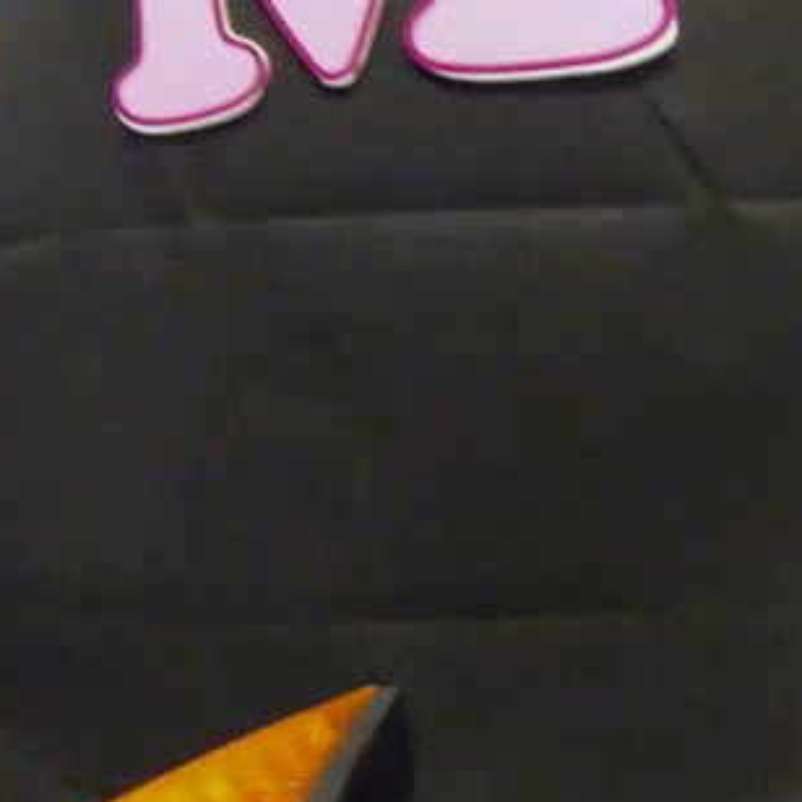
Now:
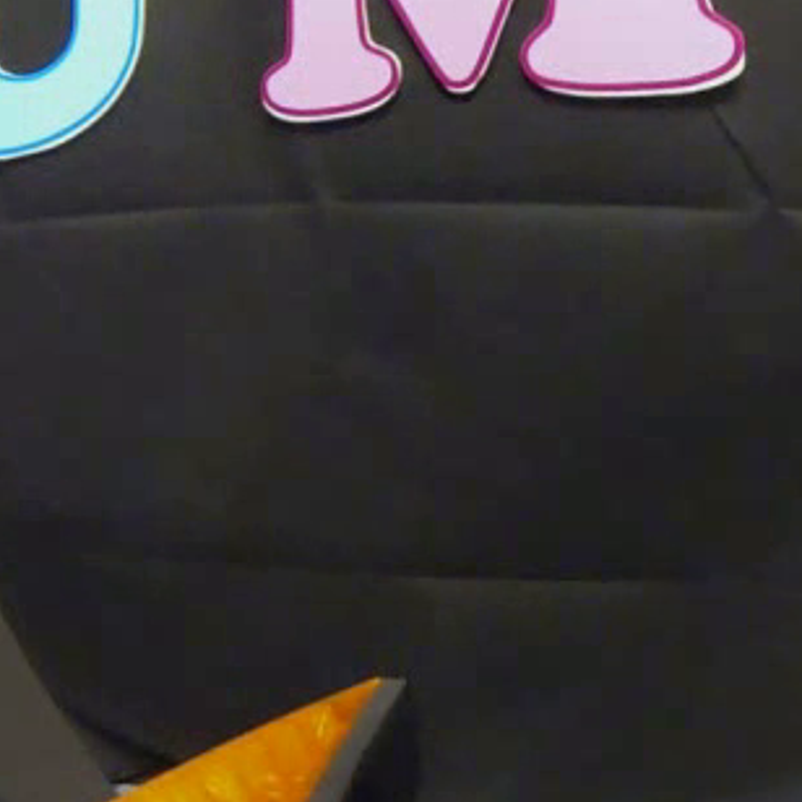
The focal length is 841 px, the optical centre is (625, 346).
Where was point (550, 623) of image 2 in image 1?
[504, 665]
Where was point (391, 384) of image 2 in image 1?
[296, 423]
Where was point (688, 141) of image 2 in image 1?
[614, 127]
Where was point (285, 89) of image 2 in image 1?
[139, 95]
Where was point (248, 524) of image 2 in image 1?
[168, 577]
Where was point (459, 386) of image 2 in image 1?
[371, 423]
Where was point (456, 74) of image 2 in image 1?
[332, 63]
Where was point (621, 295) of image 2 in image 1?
[545, 311]
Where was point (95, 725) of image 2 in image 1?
[57, 773]
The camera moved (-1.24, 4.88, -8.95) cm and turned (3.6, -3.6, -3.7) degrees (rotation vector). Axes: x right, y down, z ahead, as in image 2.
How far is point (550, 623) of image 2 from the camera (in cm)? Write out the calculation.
Match in image 1: (504, 665)
Lens distortion: too large to triangulate
Estimated depth ≈ 71.0 cm
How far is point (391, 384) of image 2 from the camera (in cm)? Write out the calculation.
Match in image 1: (296, 423)
Lens distortion: too large to triangulate
Estimated depth ≈ 65.1 cm
